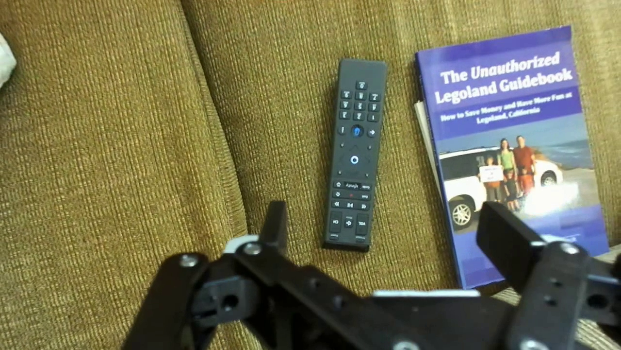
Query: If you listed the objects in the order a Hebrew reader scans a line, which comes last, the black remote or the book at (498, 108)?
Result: The black remote
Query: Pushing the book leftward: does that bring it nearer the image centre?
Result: Yes
